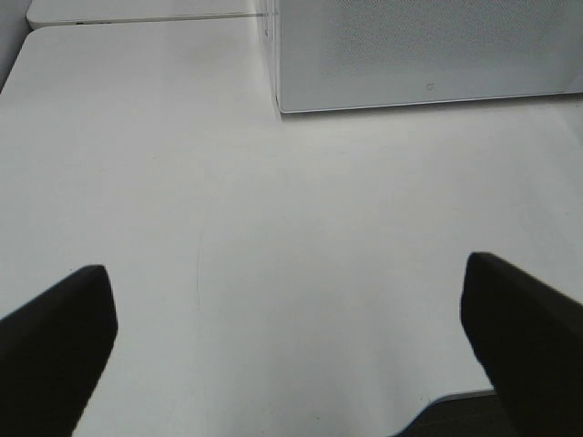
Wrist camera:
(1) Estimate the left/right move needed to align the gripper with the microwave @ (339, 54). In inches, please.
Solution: Right: 2.2 inches.
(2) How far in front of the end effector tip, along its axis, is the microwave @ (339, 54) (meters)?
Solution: 0.384 meters.
